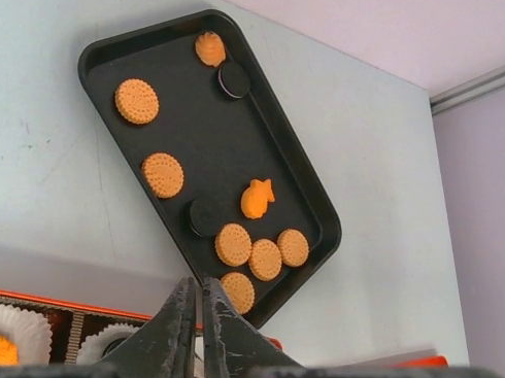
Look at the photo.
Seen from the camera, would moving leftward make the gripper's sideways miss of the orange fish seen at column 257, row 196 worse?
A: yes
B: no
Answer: A: yes
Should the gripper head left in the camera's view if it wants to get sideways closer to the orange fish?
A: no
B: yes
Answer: A: no
